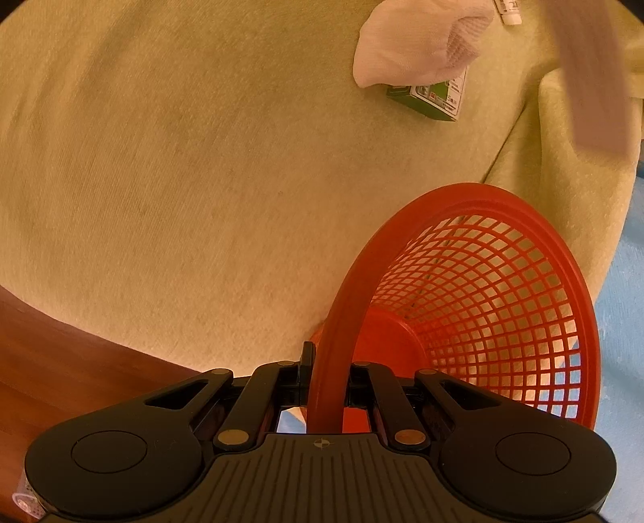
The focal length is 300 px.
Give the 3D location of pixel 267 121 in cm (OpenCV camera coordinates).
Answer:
(-3.4, -9.9, 16.4)

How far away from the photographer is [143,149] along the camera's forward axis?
13.9cm

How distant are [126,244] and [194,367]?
107mm

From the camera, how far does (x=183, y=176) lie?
156 millimetres

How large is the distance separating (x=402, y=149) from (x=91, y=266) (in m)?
0.237

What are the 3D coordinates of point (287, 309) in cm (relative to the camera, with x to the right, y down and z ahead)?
(-2.7, 2.1, 22.5)

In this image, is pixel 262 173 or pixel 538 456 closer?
pixel 538 456

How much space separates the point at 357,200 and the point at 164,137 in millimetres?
140

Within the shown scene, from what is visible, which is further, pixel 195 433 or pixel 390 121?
pixel 390 121

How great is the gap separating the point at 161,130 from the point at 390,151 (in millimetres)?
160

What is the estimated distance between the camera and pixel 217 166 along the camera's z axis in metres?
0.163

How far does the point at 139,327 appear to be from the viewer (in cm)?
17.9

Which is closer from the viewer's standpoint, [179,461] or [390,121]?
[179,461]

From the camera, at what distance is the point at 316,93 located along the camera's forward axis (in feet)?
0.548

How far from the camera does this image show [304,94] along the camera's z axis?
164mm

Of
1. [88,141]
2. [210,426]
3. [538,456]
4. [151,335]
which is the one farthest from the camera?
[151,335]

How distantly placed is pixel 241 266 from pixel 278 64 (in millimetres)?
136

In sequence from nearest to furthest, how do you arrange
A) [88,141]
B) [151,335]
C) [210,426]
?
[210,426]
[88,141]
[151,335]

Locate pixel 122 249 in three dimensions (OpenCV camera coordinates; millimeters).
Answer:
(-124, -20, 156)

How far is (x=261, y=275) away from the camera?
20.5 centimetres

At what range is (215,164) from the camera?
162mm

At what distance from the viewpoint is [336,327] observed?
8.8 cm

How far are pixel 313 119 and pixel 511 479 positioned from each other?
0.662 feet
